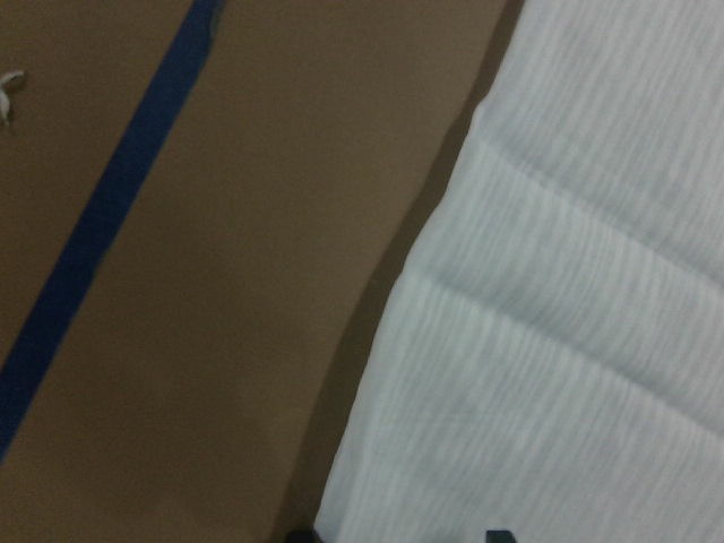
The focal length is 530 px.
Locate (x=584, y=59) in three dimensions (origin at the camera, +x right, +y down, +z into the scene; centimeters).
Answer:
(6.9, -6.7, 16.3)

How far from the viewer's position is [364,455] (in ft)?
0.482

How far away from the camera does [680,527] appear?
0.558 feet

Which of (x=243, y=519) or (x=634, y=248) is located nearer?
(x=243, y=519)

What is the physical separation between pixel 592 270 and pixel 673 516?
0.086m

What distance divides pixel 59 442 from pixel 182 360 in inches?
1.44

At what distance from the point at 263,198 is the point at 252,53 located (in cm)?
4.0

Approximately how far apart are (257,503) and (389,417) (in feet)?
0.142

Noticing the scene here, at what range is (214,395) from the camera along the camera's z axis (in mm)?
143

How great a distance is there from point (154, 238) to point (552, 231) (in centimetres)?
11.4

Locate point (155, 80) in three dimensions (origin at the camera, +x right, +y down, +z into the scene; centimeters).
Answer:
(-5.5, -5.2, 14.0)

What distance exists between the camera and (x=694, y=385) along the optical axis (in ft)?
0.558

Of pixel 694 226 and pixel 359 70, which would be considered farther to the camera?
pixel 694 226

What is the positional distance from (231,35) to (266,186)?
0.042 meters

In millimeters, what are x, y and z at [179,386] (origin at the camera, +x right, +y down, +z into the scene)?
(-49, 30, 141)

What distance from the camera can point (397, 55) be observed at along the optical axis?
0.153 meters

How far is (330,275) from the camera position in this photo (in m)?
0.149

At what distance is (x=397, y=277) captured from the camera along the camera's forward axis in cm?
15.2

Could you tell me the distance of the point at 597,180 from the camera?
0.164m

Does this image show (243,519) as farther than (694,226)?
No

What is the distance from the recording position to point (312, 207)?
148 millimetres
